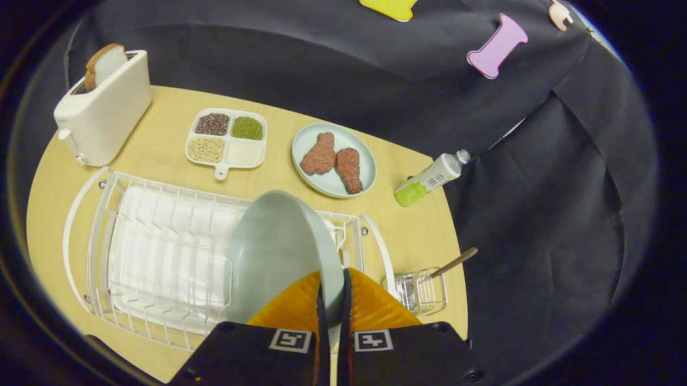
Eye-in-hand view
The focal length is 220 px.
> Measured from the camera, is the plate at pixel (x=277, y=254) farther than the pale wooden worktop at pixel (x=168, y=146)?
no
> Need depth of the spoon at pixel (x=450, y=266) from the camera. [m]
That's 0.320m.
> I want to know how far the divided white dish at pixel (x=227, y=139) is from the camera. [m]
Roughly 0.387m from the viewpoint.
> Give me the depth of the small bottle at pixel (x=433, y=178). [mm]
Approximately 438mm.
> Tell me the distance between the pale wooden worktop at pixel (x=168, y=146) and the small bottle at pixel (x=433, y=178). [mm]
Close to 557mm.
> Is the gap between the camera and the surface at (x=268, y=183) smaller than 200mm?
no
